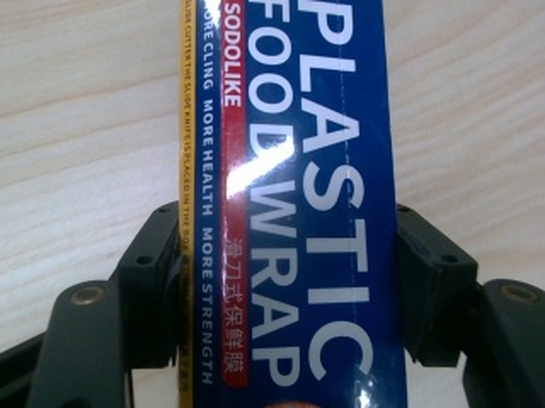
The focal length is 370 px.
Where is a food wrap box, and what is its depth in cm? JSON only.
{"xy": [292, 344], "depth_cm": 7.7}
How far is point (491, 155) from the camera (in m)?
0.150
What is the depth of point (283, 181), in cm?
8.4
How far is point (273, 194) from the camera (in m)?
0.083
